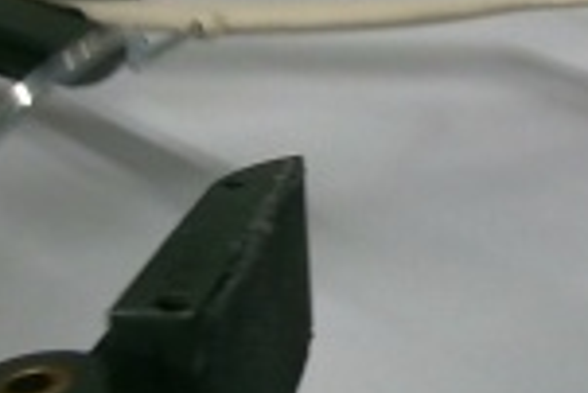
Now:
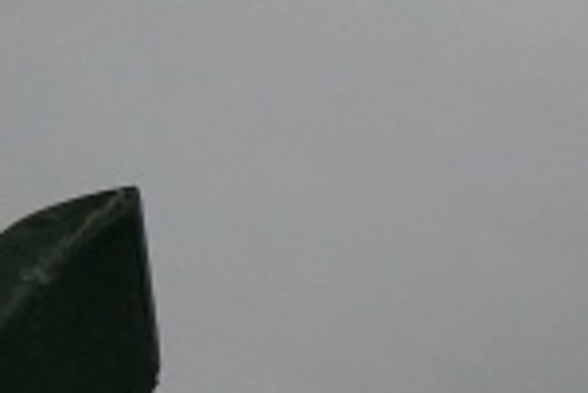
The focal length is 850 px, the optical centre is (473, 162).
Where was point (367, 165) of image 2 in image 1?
[409, 67]
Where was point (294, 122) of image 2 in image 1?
[313, 20]
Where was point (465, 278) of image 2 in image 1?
[546, 202]
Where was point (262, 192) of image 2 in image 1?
[284, 111]
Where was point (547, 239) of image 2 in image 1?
out of view
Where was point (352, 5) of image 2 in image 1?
out of view
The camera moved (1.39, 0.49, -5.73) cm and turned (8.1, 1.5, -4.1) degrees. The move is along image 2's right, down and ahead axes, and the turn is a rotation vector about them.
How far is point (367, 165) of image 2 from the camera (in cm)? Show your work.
Same point in image 1: (409, 67)
Lens distortion: small
With the camera's turn undone = (409, 67) rotated by (-8.1, -1.5, 4.1) degrees = (390, 182)
Shift in x = 390 - 367 = 23 px
Pixels from centre = 390 - 473 = -83 px
Depth = (focal length × move right - pixels from centre × move ahead) / shift = (850 × 1.39 - (-83) × (-5.73)) / 23 = (1181.5 - 475.59) / 23 = 705.91 / 23 = 30.7 cm
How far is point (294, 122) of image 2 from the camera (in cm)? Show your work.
Same point in image 1: (313, 20)
Lens distortion: small
With the camera's turn undone = (313, 20) rotated by (-8.1, -1.5, 4.1) degrees = (299, 129)
Shift in y = 129 - 122 = 7 px, too small to triangulate
Estimated depth ≈ 32.7 cm
